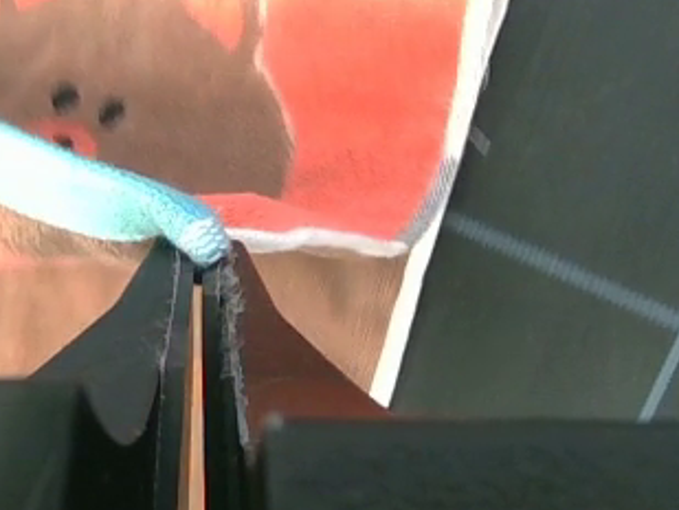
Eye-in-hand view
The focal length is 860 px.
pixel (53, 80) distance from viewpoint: 29.7 cm
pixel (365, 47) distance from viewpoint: 26.5 cm
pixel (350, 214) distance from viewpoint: 26.1 cm
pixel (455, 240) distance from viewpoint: 27.1 cm
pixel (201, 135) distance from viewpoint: 28.1 cm
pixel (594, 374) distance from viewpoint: 25.9 cm
